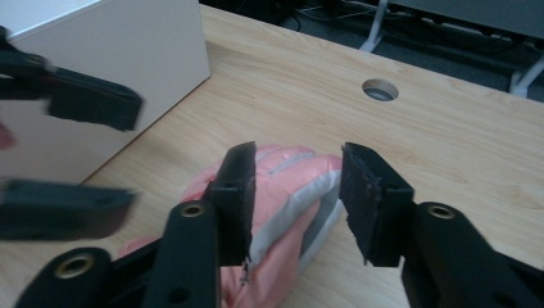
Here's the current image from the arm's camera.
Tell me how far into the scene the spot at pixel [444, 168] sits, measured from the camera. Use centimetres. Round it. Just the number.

30

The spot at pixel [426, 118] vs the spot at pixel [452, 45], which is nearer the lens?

spot at pixel [426, 118]

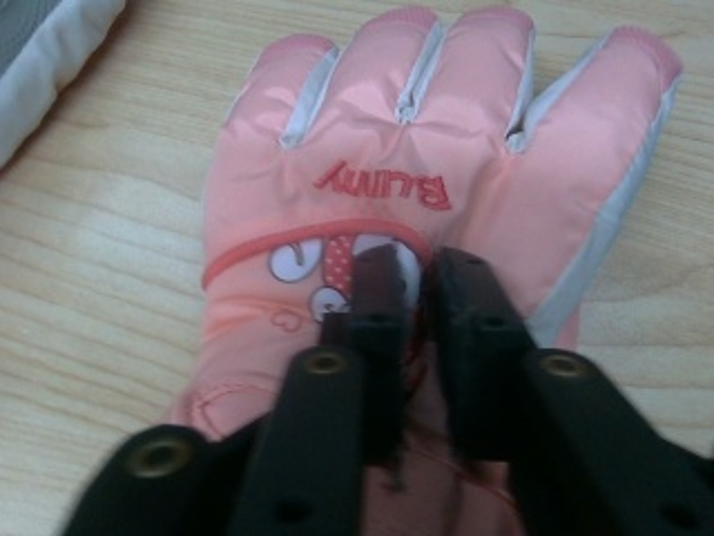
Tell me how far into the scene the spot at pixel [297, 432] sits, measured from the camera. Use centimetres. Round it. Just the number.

6

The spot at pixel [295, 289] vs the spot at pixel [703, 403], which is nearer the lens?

spot at pixel [295, 289]

